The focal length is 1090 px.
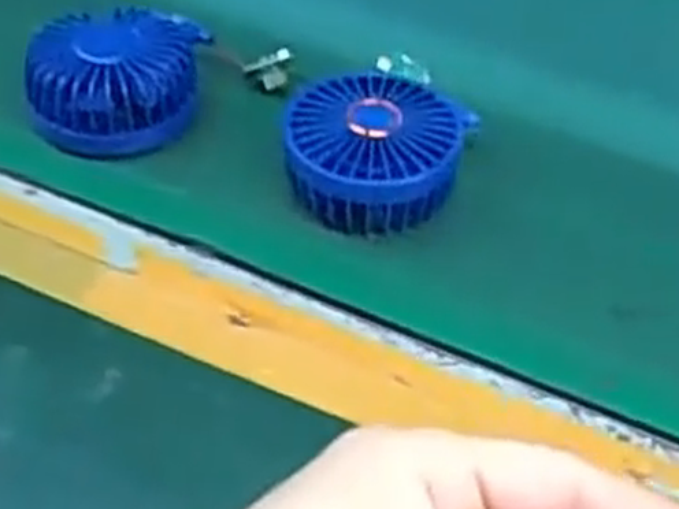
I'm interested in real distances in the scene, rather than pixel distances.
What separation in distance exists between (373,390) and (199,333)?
8.0 cm

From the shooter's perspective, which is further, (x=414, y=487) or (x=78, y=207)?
(x=78, y=207)

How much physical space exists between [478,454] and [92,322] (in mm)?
288

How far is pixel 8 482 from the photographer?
1.445 ft

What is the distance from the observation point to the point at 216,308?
1.596 feet

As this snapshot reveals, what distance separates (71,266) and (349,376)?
139 mm

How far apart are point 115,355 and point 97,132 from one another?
0.441ft

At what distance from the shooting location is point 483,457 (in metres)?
0.232

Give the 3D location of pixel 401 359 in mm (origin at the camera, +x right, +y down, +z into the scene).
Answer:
(27, 45, 470)

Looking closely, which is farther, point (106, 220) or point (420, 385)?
point (106, 220)

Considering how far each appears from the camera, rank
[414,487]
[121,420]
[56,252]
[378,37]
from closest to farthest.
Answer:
[414,487] → [121,420] → [56,252] → [378,37]

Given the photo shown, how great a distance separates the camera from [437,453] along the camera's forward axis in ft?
0.753

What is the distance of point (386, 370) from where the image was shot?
1.527 ft

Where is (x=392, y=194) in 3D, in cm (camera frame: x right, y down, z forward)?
(2.5, -2.8, 51.6)

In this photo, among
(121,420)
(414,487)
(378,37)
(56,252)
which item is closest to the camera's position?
(414,487)

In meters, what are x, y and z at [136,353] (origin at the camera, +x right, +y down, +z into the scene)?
(-0.086, 0.042, 0.476)

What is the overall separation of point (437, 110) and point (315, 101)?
0.200 feet

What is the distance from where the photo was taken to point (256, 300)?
49.2cm

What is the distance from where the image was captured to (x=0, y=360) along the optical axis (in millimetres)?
474

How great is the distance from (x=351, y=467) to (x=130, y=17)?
40.2cm

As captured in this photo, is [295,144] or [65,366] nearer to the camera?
[65,366]

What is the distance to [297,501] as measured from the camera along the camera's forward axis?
226 millimetres

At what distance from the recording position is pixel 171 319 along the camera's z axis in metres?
0.483
